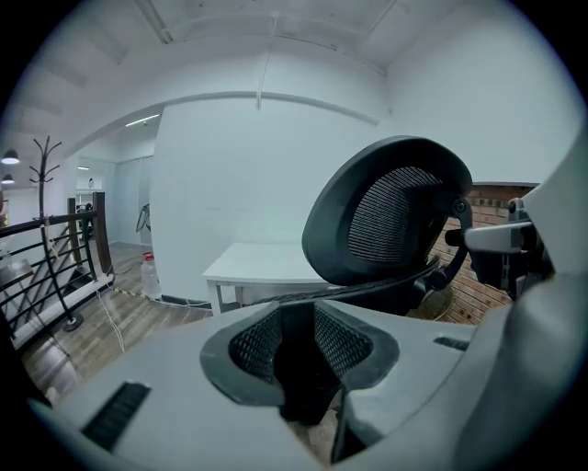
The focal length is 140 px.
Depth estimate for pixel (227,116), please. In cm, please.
roughly 97 cm
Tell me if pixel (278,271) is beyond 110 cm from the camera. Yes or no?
no
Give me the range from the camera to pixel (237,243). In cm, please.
roughly 116 cm
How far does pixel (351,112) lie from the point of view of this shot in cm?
roughly 110 cm
